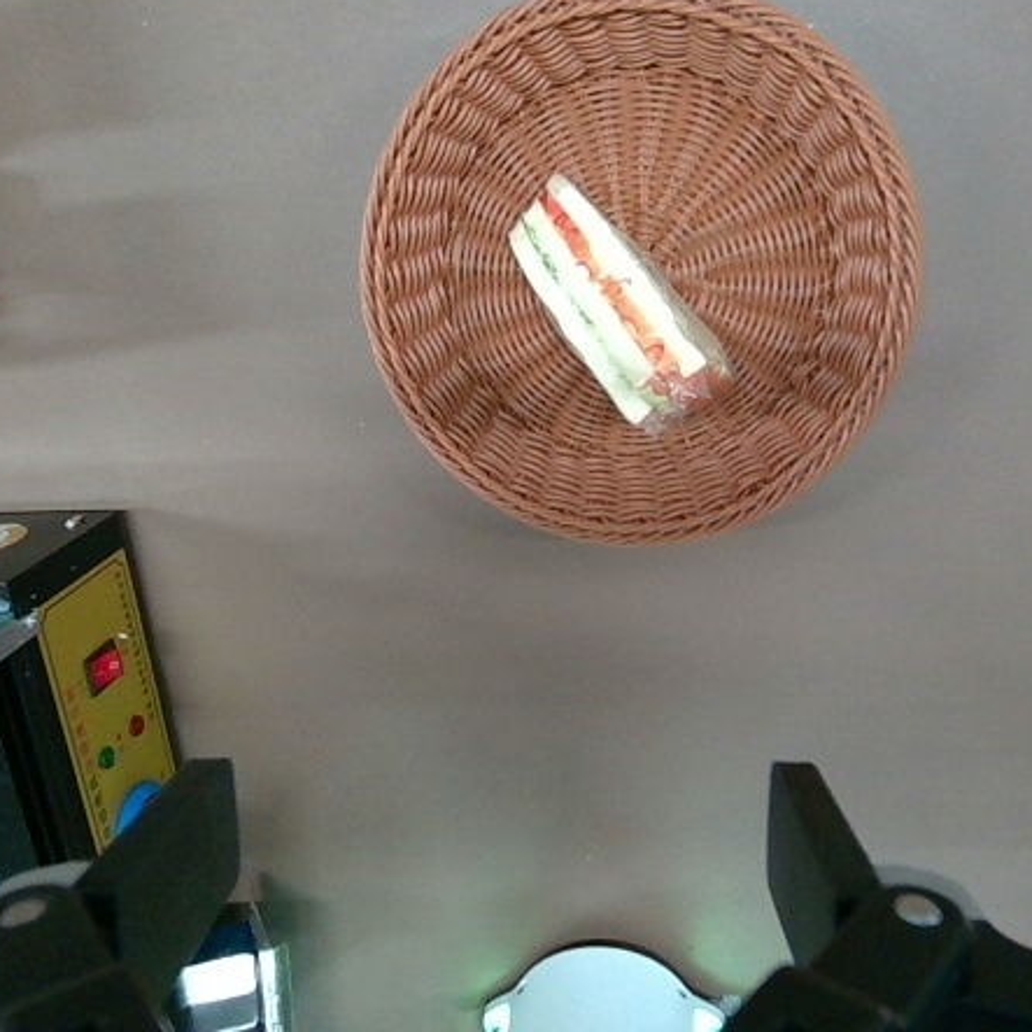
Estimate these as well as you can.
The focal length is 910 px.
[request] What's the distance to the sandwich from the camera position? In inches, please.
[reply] 17.3 inches
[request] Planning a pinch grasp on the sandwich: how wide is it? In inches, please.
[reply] 2.2 inches
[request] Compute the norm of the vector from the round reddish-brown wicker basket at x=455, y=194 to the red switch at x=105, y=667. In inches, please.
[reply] 14.4 inches
